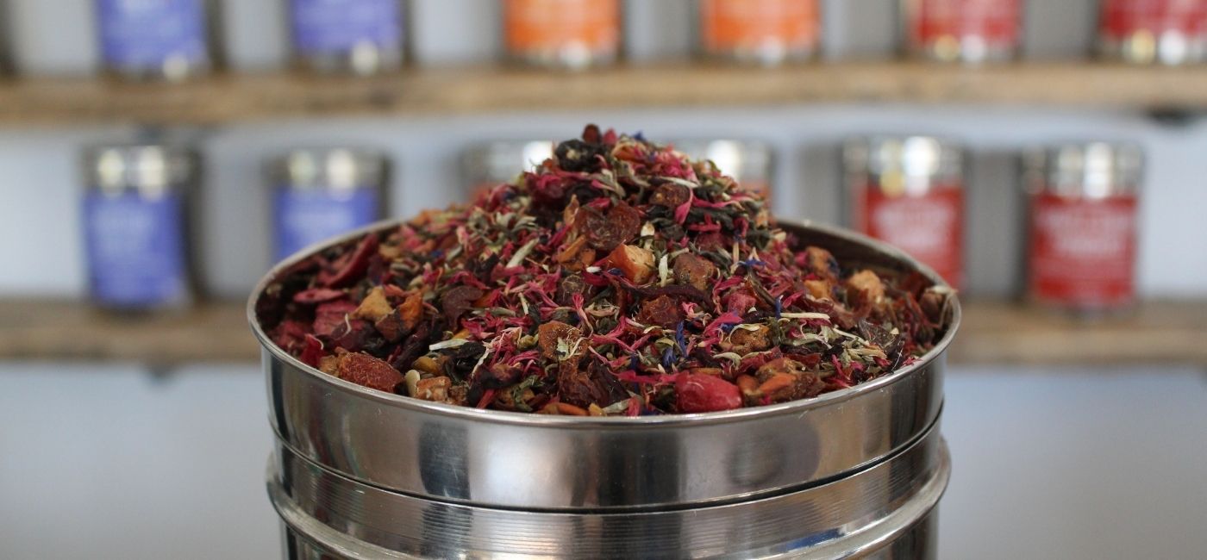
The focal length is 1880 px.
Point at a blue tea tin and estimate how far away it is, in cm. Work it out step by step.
Pixel: (139, 225)
Edges: (139, 145), (139, 307)
Apparent span = 307 − 145 = 162 px
Real span ≈ 10.8 cm
Distance from the camera = focal length × real span ÷ apparent span = 1880 × 10.8 ÷ 162 = 125.3 cm
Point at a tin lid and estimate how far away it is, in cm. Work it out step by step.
Pixel: (1084, 168)
Edges: (1023, 169), (1143, 167)
Apparent span = √((1143 − 1023)² + (169 − 167)²) = 120 px
Real span ≈ 7.8 cm
Distance from the camera = focal length × real span ÷ apparent span = 1880 × 7.8 ÷ 120 = 122.2 cm
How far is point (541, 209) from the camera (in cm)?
75.6
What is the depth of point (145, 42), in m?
1.22
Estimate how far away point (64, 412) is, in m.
1.45
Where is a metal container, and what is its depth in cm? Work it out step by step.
Pixel: (1083, 223)
Edges: (1080, 309), (1085, 143)
Apparent span = √((1085 − 1080)² + (309 − 143)²) = 166 px
Real span ≈ 11.0 cm
Distance from the camera = focal length × real span ÷ apparent span = 1880 × 11.0 ÷ 166 = 124.6 cm
